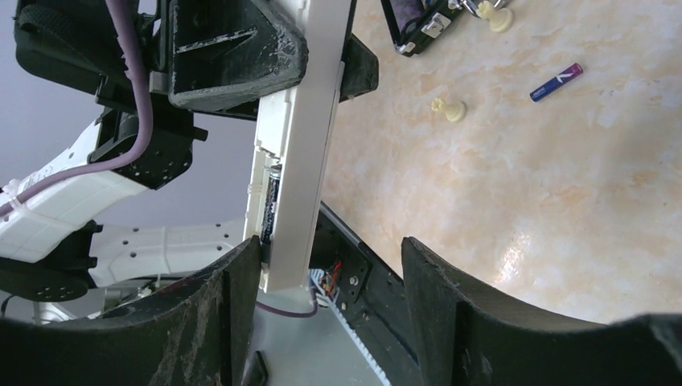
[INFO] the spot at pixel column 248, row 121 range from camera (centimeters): 74.1
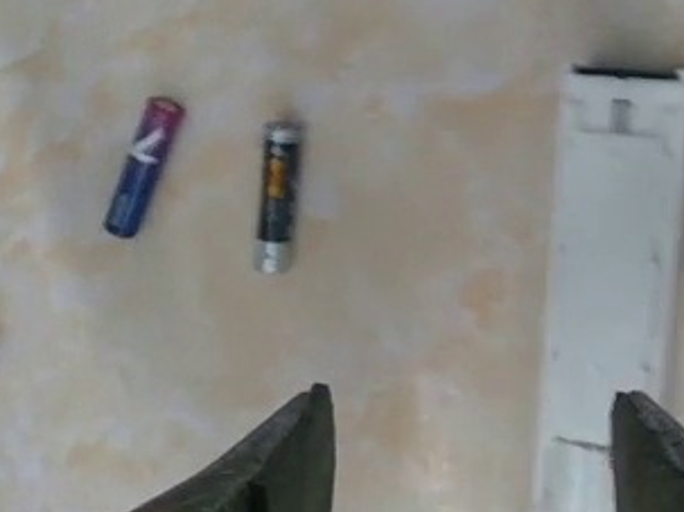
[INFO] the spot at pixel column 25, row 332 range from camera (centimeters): 34.1
